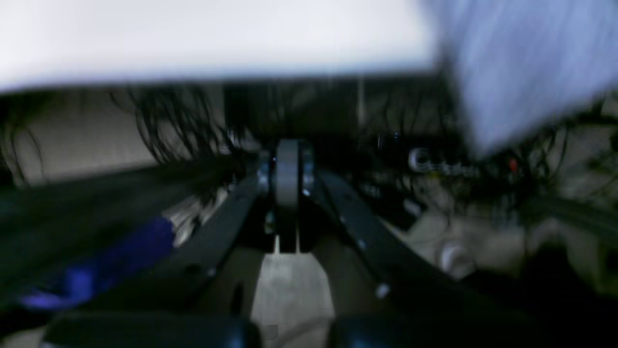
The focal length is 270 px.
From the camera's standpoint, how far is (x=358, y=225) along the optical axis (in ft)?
0.231

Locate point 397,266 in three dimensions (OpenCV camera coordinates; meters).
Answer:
(0.019, 0.020, 0.058)

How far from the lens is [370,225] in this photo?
7.1 cm

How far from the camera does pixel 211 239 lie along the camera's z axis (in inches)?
2.58

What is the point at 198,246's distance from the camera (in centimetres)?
6.3

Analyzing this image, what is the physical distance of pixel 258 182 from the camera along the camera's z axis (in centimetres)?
8.9

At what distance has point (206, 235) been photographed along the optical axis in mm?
67

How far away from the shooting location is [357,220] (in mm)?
72

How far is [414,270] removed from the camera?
0.187 feet

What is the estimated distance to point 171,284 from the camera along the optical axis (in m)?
0.052
